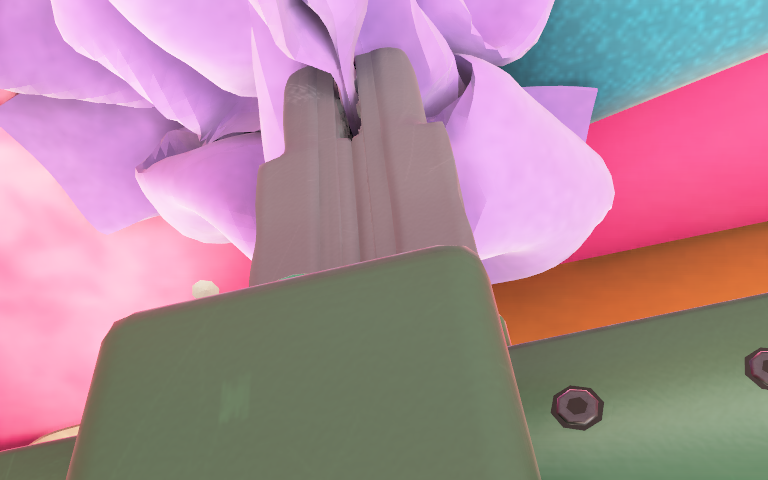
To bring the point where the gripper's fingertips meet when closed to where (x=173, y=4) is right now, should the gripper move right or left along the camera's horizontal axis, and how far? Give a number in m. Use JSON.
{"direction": "left", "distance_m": 0.037}

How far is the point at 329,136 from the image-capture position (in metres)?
0.128

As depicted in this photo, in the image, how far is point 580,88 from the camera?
0.610 feet

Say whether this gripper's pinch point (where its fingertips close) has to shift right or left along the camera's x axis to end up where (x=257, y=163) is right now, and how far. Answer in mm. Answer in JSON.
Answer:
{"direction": "left", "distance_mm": 27}

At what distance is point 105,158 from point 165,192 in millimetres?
43

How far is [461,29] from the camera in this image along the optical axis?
15.1 centimetres

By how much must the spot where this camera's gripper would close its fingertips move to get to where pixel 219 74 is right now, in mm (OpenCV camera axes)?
(-32, -10, 7)

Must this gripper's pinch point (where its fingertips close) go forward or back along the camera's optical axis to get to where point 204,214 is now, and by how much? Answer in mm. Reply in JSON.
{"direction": "forward", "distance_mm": 32}

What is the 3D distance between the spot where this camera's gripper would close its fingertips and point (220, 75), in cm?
3.4

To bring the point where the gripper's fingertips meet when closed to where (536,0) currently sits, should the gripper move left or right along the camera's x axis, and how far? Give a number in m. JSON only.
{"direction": "right", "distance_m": 0.039}

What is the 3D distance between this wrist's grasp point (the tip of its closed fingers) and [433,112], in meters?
0.019

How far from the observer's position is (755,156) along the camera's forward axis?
10.01 inches

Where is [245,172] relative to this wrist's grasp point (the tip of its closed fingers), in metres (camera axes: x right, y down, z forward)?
(-0.030, 0.010, 0.029)

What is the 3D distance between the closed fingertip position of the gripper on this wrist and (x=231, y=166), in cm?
4.5

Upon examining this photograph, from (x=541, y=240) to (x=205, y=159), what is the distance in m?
0.087

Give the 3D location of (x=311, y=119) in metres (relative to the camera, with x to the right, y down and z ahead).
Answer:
(-0.013, -0.022, 0.132)

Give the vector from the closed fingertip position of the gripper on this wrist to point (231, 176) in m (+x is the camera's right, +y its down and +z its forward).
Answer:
(-0.033, 0.011, 0.028)

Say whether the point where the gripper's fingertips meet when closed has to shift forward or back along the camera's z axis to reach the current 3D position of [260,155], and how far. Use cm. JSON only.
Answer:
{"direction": "forward", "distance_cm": 3.1}

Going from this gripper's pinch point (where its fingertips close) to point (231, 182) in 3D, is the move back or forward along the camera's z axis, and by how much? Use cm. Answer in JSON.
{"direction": "forward", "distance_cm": 2.7}

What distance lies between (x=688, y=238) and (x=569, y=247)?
115 millimetres
